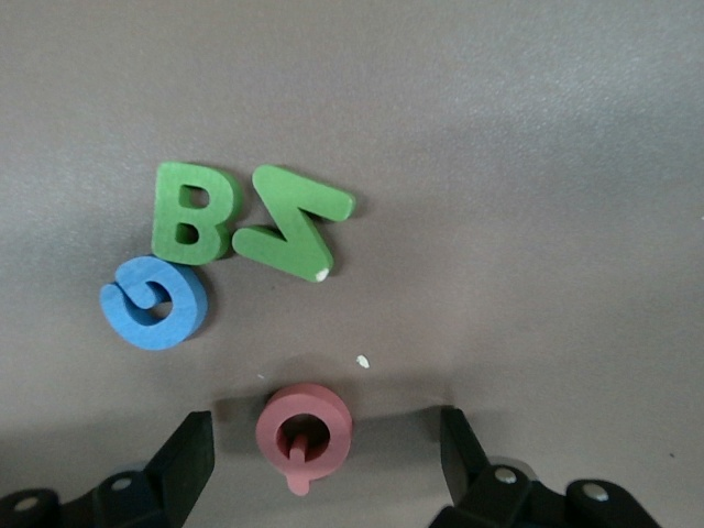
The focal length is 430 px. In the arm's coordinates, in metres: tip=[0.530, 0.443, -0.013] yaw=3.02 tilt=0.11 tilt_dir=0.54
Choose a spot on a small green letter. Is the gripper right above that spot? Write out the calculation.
Small green letter: pixel (189, 235)
Going straight down, the gripper lands at: (326, 420)
Offset right in the image: about -0.040 m
Offset up in the image: about 0.074 m
Image right, in the arm's axes = (cos(yaw), sin(yaw)) = (cos(3.02), sin(3.02)) = (-0.993, 0.121)
Image up, in the arm's axes = (-sin(yaw), cos(yaw)) = (-0.121, -0.993)
Move = offset right * image right + offset up * image up = -0.040 * (-0.993, 0.121) + 0.074 * (-0.121, -0.993) = (0.031, -0.078) m
Goal = tip + move = (0.530, 0.443) + (0.031, -0.078) = (0.561, 0.365) m
Distance to move = sqrt(0.031^2 + (-0.078)^2) = 0.084 m
Lined up (within 0.02 m)? 0.084 >= 0.02, so no
